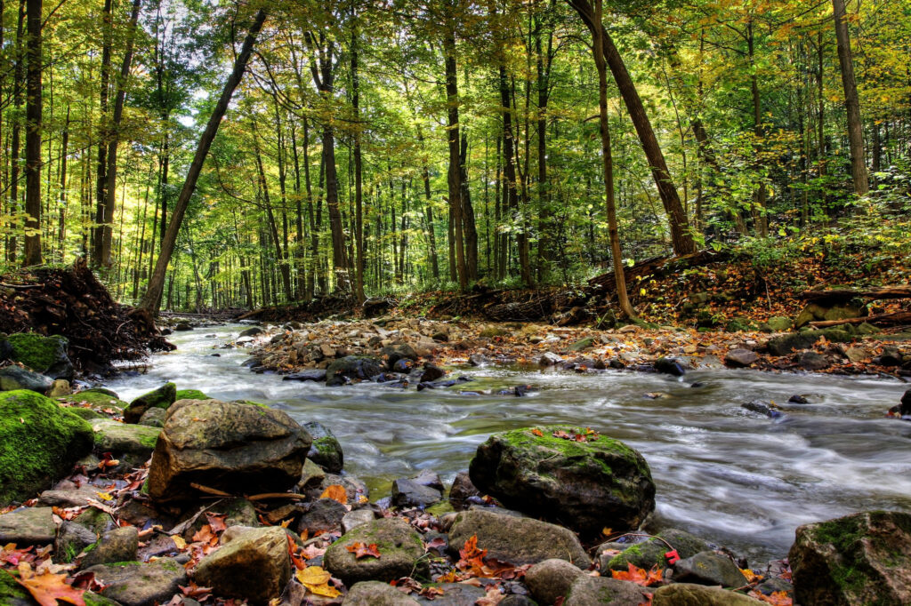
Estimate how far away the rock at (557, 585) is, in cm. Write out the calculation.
Edge pixels: (573, 564), (539, 604)
Physical span ≈ 23.5 cm
Apparent span = √((573 − 539)² + (604 − 564)²) = 52 px
Focal length ≈ 480 px
Distance = focal length × physical span / apparent span = 480 × 23.5 / 52 = 216.9 cm
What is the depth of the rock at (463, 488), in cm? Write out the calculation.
Edge pixels: (449, 501), (471, 482)
Physical span ≈ 21.0 cm
Apparent span = √((471 − 449)² + (501 − 482)²) = 29 px
Distance = focal length × physical span / apparent span = 480 × 21.0 / 29 = 347.6 cm
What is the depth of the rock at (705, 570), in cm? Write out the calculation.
Edge pixels: (673, 570), (747, 580)
Physical span ≈ 33.8 cm
Apparent span = √((747 − 673)² + (580 − 570)²) = 75 px
Distance = focal length × physical span / apparent span = 480 × 33.8 / 75 = 216.3 cm
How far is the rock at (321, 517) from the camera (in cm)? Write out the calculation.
Edge pixels: (295, 531), (347, 509)
Physical span ≈ 34.1 cm
Apparent span = √((347 − 295)² + (531 − 509)²) = 56 px
Distance = focal length × physical span / apparent span = 480 × 34.1 / 56 = 292.3 cm
